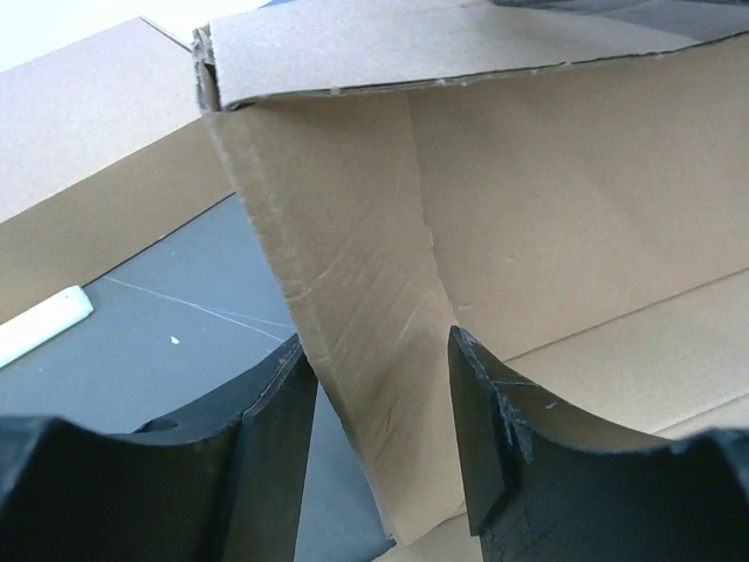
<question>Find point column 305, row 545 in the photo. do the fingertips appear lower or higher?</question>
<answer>Higher</answer>
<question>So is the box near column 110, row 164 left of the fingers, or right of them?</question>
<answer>Left</answer>
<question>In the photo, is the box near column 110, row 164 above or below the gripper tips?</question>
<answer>Above</answer>
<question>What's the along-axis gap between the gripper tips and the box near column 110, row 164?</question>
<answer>Approx. 14.3 centimetres</answer>
